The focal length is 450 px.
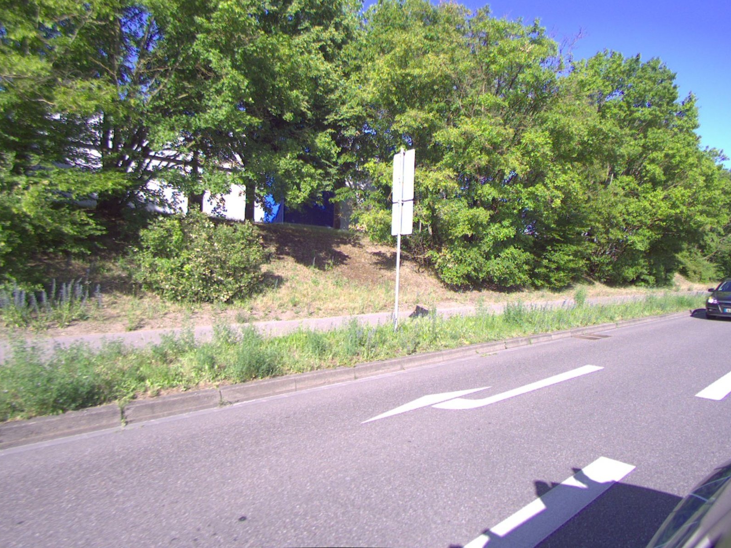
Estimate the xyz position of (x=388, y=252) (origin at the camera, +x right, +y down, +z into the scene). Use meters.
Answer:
(0.95, -0.86, 18.97)

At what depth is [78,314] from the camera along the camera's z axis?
801 cm

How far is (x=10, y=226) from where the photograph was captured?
7.55 meters

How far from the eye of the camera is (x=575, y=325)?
11628 mm

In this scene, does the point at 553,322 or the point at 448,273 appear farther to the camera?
the point at 448,273

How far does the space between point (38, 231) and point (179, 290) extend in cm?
281

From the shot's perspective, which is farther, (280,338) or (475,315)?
(475,315)

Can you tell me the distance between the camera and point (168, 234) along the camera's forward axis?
1037 centimetres

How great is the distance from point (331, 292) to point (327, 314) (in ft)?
5.43

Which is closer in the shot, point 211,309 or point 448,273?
point 211,309

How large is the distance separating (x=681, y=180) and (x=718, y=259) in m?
27.0

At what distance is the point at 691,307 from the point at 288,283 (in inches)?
647

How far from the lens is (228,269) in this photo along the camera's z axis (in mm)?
10795

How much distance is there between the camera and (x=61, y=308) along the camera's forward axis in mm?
8090

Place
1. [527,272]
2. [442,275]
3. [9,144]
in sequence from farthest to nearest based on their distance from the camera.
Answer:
[527,272]
[442,275]
[9,144]

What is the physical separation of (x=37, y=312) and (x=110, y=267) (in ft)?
8.15

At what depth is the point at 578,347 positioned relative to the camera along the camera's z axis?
9303 mm

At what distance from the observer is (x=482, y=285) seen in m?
19.1

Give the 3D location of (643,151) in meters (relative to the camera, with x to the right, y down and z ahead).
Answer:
(16.34, -6.99, 27.73)

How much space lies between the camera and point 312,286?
13.0 m

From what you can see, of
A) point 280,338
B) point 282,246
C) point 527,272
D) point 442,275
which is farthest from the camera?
point 527,272

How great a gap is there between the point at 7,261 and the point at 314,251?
30.5ft

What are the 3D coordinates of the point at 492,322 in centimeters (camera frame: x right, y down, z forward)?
(273, 100, 998)
